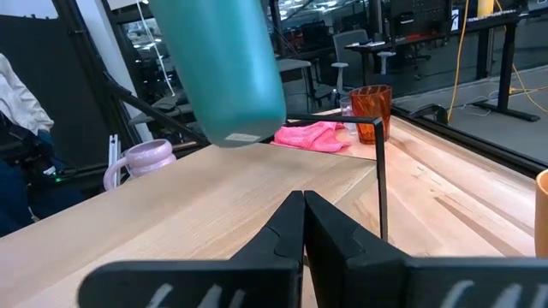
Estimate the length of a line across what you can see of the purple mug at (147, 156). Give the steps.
Actual size ≈ 13.1 cm
Edge pixels: (105, 175), (171, 146)
Apparent size = √((171 - 105)² + (175 - 146)²) = 72 px
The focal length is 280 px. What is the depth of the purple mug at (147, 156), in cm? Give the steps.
Depth = focal length · actual size / apparent size = 280 · 13.1 / 72 = 50.9 cm
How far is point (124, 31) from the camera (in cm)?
365.7
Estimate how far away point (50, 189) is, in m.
0.76
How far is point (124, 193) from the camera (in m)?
0.24
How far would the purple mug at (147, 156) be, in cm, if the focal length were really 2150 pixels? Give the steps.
Depth = focal length · actual size / apparent size = 2150 · 13.1 / 72 = 391.2 cm
